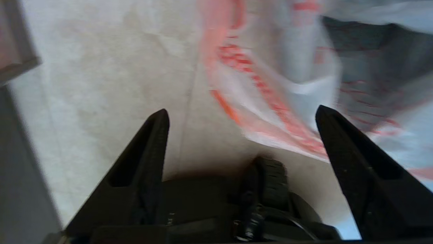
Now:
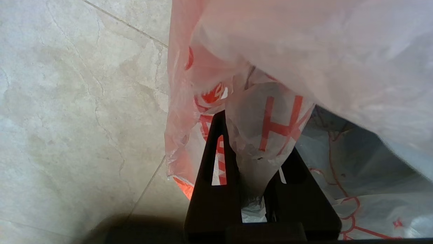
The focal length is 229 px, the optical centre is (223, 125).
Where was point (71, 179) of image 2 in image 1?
[120, 146]
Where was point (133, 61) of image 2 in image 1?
[132, 10]
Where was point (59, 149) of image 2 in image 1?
[101, 118]
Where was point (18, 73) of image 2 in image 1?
[52, 54]
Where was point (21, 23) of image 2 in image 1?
[41, 6]
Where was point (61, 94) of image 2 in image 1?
[87, 63]
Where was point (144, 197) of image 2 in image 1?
[183, 151]
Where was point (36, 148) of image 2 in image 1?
[85, 121]
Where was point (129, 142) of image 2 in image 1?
[154, 96]
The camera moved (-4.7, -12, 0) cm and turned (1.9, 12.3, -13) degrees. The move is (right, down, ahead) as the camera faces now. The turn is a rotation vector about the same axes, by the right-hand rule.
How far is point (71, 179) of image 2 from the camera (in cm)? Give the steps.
Match in image 1: (120, 146)
Lens distortion: small
With the camera's turn undone = (120, 146) rotated by (-1.9, -12.3, 13) degrees = (50, 124)
Shift in y = 124 - 179 = -55 px
Pixels from centre = 124 - 125 = -1 px
Depth = (focal length · move down - pixels from centre · move ahead) / shift = (229 · (-12) - (-1) · 0) / (-55) = (-2748 - 0) / (-55) = -2748 / (-55) = 50.0 cm
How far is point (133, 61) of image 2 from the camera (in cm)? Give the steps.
Match in image 1: (132, 10)
Lens distortion: small
With the camera's turn undone = (132, 10) rotated by (-1.9, -12.3, 13) degrees = (103, -17)
Shift in y = -17 - 61 = -78 px
Pixels from centre = -17 - 125 = -142 px
Depth = (focal length · move down - pixels from centre · move ahead) / shift = (229 · (-12) - (-142) · 0) / (-78) = (-2748 - 0) / (-78) = -2748 / (-78) = 35.2 cm
